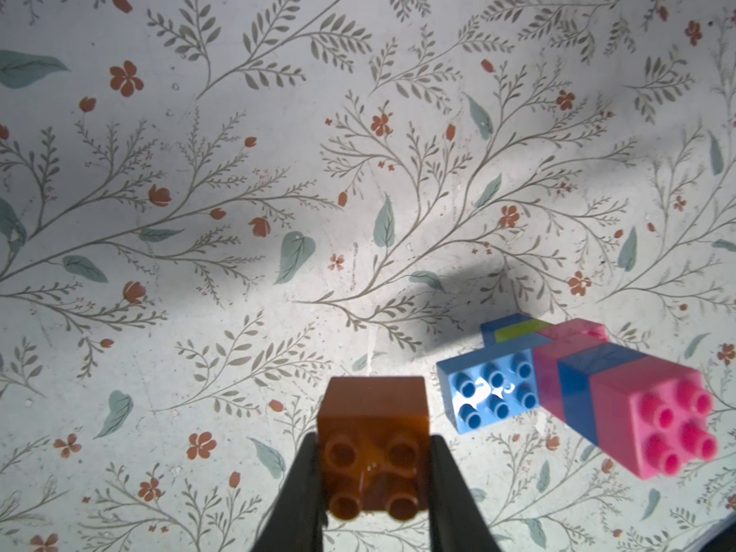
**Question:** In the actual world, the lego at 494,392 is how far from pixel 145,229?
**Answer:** 209mm

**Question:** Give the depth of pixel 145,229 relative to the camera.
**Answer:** 186mm

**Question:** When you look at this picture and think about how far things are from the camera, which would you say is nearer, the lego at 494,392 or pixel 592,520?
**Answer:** the lego at 494,392

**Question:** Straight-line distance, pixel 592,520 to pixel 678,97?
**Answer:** 325mm

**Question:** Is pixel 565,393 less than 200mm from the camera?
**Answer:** yes

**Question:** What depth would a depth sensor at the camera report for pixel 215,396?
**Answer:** 195mm

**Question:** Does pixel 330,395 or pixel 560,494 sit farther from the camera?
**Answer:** pixel 560,494

